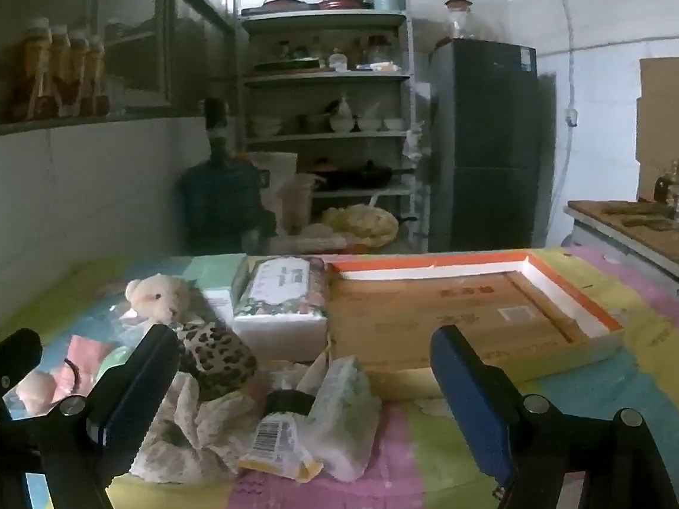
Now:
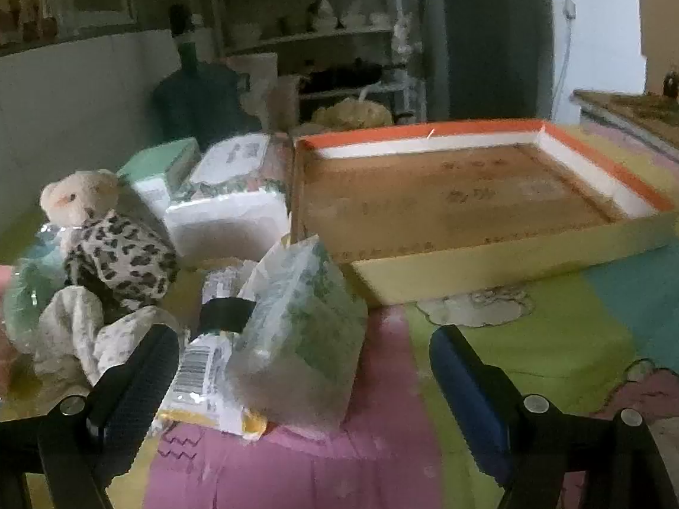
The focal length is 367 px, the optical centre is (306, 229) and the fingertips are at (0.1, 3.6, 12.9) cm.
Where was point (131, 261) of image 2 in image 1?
[224, 359]
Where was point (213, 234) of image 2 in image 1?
[267, 341]
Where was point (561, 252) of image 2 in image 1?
[522, 365]
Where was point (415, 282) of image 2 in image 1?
[413, 386]
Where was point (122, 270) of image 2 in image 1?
[218, 365]
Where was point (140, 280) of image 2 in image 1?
[229, 373]
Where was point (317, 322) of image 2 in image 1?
[353, 409]
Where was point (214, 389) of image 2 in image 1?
[282, 448]
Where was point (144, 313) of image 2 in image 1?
[234, 396]
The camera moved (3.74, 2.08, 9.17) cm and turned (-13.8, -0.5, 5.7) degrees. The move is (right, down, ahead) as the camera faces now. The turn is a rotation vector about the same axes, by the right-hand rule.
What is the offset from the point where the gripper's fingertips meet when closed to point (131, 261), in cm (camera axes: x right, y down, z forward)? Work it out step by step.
Same point in image 1: (224, 359)
Lens distortion: too large to triangulate
Depth by eye ≈ 16.7 cm
Right of the camera ≈ -8.7 cm
Down from the camera ≈ 1.6 cm
From the fingertips = (right, down, depth) - fingertips = (-8.7, 1.6, 16.7) - (0.1, 3.6, 12.9) = (-8.8, -2.0, 3.8) cm
Is that point where the fingertips would close? no
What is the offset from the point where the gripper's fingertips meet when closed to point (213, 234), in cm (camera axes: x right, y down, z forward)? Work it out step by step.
Same point in image 1: (267, 341)
Lens distortion: small
Without the rotation = (267, 341) rotated by (13.8, 0.5, -5.7) degrees = (278, 252)
Parallax in x = 278 - 213 = 65 px
Pixels from centre = 278 - 306 = -28 px
Depth = (focal length × move right - pixels from centre × move ahead) / parallax = (367 × 3.74 - (-28) × 9.17) / 65 = (1372.58 - (-256.76)) / 65 = 1629.34 / 65 = 25.1 cm
Right of the camera = (x - centre x) × depth / focal length = (213 - 306) × 25.1 / 367 = -6.4 cm
Down from the camera = (y - centre y) × depth / focal length = (234 - 229) × 25.1 / 367 = 0.3 cm
From the fingertips = (right, down, depth) - fingertips = (-6.4, 0.3, 25.1) - (0.1, 3.6, 12.9) = (-6.5, -3.3, 12.2) cm
Is that point where the fingertips would close? no
